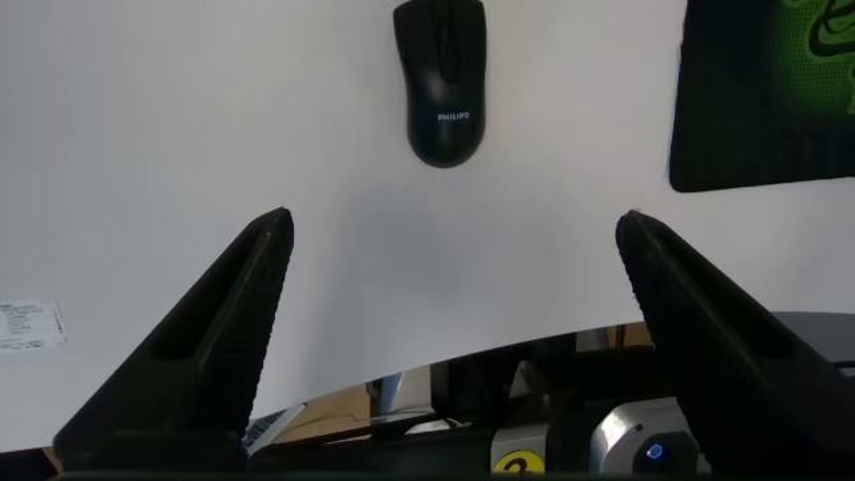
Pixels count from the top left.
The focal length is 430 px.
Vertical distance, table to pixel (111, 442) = 260 millimeters
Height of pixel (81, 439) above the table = 259 millimeters
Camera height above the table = 316 millimeters
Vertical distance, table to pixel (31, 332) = 0 millimeters
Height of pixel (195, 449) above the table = 262 millimeters
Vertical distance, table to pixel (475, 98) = 33 millimeters
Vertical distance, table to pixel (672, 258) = 233 millimeters
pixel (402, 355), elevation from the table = 0 millimeters
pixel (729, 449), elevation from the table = 261 millimeters
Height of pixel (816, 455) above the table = 274 millimeters
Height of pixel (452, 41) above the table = 30 millimeters
